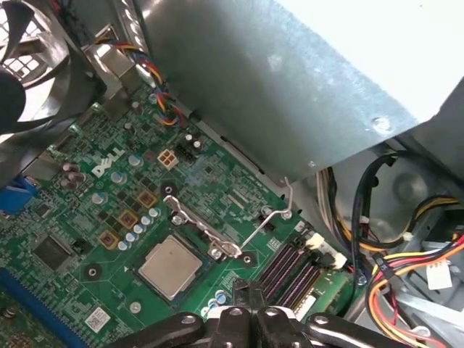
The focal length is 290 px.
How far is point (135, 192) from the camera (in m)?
0.207
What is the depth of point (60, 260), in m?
0.193
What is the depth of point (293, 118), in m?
0.128
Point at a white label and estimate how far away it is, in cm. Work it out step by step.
Position in the image: (98, 318)
Edge pixels: (90, 327), (105, 312)
Span in pixels = √((105 - 90)² + (327 - 312)²) = 21 px
Physical span ≈ 1.4 cm
Distance from the camera = focal length · physical span / span in pixels = 290 · 1.4 / 21 = 19.3 cm
